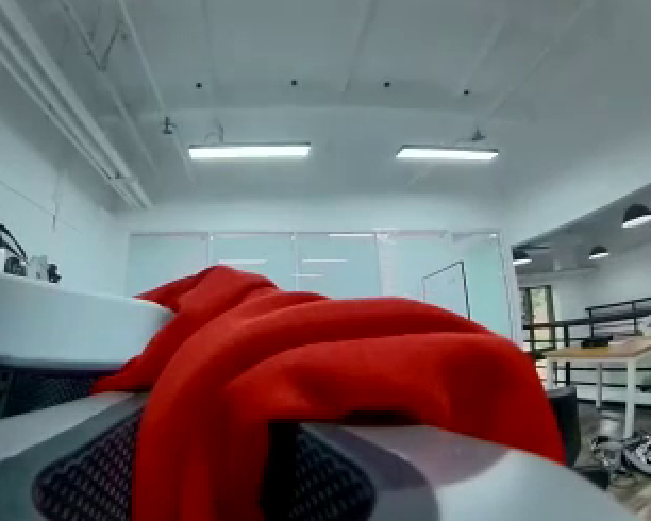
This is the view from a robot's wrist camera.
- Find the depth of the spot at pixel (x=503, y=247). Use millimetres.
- From the lens, the spot at pixel (x=503, y=247) is about 5231 millimetres away.
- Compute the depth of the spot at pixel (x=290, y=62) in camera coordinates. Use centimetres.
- The spot at pixel (x=290, y=62) lies at roughly 312 centimetres from the camera.
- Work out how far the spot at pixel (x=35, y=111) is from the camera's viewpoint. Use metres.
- The depth of the spot at pixel (x=35, y=111) is 1.91 metres.
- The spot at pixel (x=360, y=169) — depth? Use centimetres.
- The spot at pixel (x=360, y=169) is at a depth of 484 centimetres.
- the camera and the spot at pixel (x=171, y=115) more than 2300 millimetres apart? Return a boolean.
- true
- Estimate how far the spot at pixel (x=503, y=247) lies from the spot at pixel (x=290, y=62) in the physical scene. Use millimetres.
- The distance separating the spot at pixel (x=290, y=62) and the spot at pixel (x=503, y=247) is roughly 4224 millimetres.
